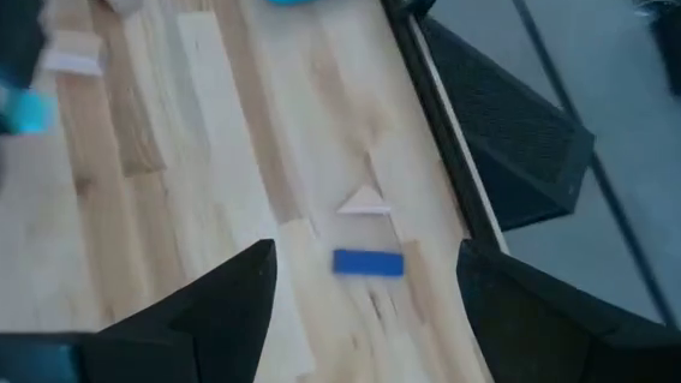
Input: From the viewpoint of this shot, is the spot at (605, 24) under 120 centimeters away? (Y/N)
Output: N
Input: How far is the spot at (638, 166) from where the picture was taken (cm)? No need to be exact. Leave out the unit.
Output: 193
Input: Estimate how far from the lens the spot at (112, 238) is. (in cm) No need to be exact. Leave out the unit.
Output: 36
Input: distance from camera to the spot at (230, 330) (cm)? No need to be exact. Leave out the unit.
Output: 7
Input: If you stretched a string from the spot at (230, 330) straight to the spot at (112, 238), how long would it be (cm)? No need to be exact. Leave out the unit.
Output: 35
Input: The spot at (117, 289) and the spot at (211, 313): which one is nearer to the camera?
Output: spot at (211, 313)
